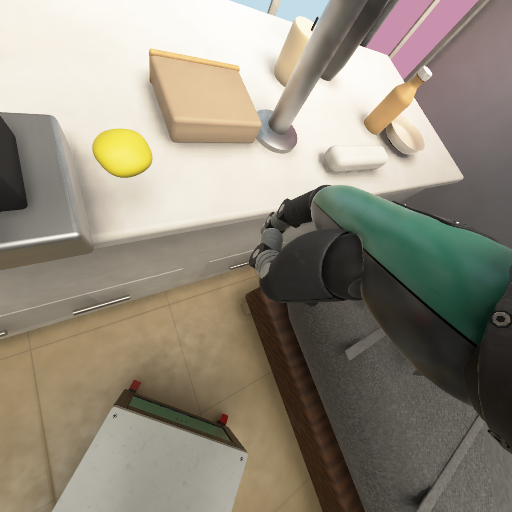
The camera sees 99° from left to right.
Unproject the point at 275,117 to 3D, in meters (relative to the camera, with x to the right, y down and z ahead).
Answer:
(0.043, -0.303, 0.474)

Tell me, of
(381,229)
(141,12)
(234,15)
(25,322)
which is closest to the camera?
(381,229)

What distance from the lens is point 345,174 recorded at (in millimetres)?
586

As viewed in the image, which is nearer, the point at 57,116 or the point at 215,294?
the point at 57,116

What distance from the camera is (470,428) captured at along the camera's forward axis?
72.6cm

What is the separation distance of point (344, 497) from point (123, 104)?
1317mm

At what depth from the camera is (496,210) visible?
116.4 centimetres

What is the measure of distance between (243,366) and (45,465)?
0.76m

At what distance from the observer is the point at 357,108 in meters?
0.74

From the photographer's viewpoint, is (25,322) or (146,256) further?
(25,322)

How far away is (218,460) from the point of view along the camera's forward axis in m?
0.68

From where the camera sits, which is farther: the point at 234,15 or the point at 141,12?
the point at 234,15

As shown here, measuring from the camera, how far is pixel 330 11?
32.0 cm

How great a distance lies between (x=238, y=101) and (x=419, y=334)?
0.50 metres

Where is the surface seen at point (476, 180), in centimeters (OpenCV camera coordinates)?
(122.4, -41.9, 120.2)

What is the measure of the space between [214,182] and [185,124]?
104mm

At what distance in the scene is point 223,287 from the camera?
1.18m

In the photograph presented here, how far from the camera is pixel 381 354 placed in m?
0.69

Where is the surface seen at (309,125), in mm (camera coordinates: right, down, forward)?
(147, -359, 596)

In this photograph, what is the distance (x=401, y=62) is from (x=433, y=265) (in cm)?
172.8

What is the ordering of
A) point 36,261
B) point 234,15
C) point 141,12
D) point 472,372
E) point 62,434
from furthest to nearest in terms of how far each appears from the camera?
point 62,434 → point 234,15 → point 141,12 → point 36,261 → point 472,372

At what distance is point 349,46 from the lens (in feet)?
2.04

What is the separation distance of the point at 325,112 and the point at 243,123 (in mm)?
369
